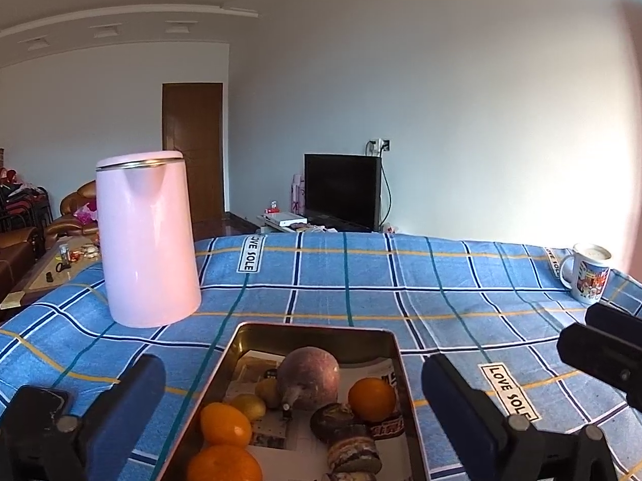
Q: Give me the width of the round purple-brown fruit at pixel (307, 371), please. In inches, please. A rough figure will do.
A: I'd estimate 2 inches.
Q: What's the range from the camera to the small yellow fruit at pixel (251, 405) (inches)? A rough figure will do.
A: Estimated at 9 inches.
Q: Looking at this photo, is the tall pink kettle at pixel (146, 233) or the round purple-brown fruit at pixel (307, 371) farther from where the picture was taken?
A: The tall pink kettle is farther.
